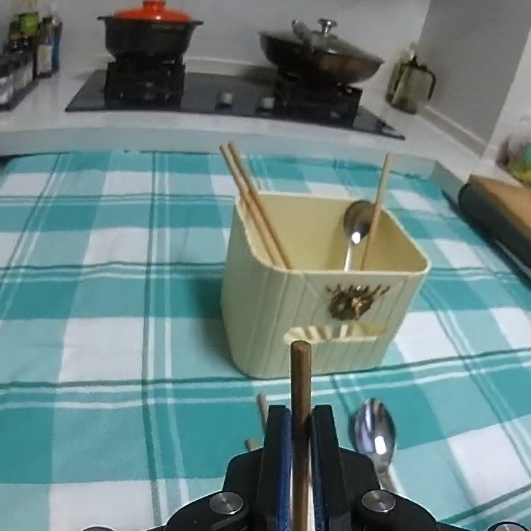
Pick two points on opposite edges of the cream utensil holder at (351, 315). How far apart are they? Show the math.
Actual size ~ 17.4 cm
Edge pixels: (316, 373), (333, 199)
Apparent size = sqrt((333 - 316)**2 + (373 - 199)**2) = 175 px
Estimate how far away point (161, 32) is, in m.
0.731
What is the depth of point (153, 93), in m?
0.790
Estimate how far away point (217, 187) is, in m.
0.642
